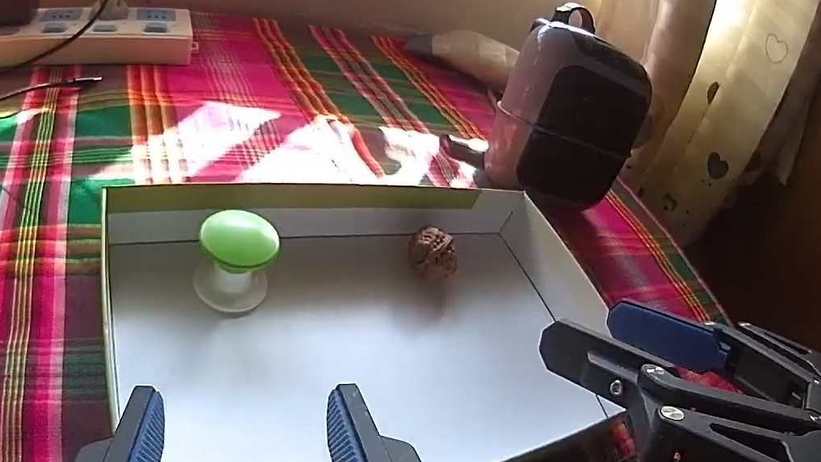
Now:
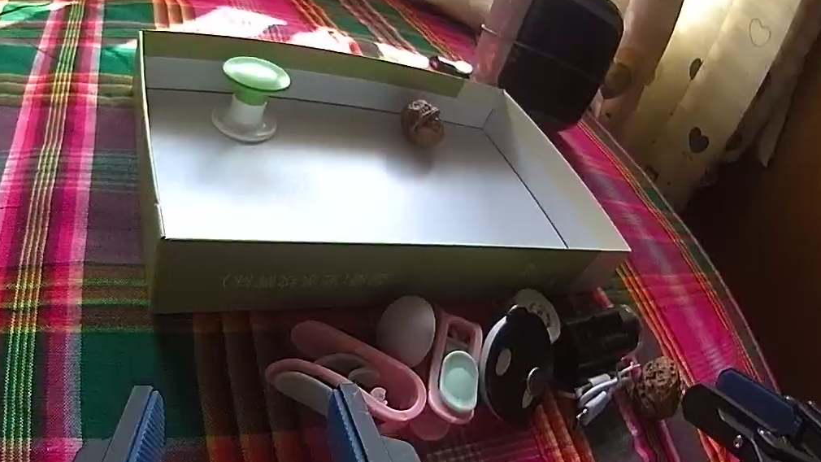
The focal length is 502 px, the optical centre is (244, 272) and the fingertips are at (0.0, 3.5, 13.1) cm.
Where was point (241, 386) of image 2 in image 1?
out of view
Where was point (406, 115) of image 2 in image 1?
[415, 249]
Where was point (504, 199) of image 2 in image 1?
[522, 331]
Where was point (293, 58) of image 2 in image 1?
[285, 196]
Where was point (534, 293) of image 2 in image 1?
out of view
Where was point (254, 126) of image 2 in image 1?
[240, 294]
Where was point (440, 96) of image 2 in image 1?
[454, 210]
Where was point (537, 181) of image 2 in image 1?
[556, 297]
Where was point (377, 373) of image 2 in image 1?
out of view
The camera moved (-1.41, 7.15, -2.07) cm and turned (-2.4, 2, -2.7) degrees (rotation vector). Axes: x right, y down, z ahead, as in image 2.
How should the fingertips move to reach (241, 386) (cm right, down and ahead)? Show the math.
In image 1: out of view, so can't triangulate
Depth by eye: about 15.7 cm
Right of the camera = (x - centre x) * depth / focal length = (241 - 244) * 15.7 / 502 = -0.1 cm
Down from the camera = (y - centre y) * depth / focal length = (386 - 272) * 15.7 / 502 = 3.6 cm
From the fingertips = (right, down, depth) - fingertips = (-0.1, 3.6, 15.7) - (0.0, 3.5, 13.1) = (-0.1, 0.1, 2.6) cm
Between the fingers? no
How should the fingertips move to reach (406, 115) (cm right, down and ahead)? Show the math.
In image 1: (415, 249)
Lens distortion: too large to triangulate
Depth by eye: about 26.4 cm
Right of the camera: about 9.2 cm
Down from the camera: about -8.9 cm
From the fingertips = (right, down, depth) - fingertips = (9.2, -8.9, 26.4) - (0.0, 3.5, 13.1) = (9.2, -12.4, 13.3) cm
Between the fingers? no
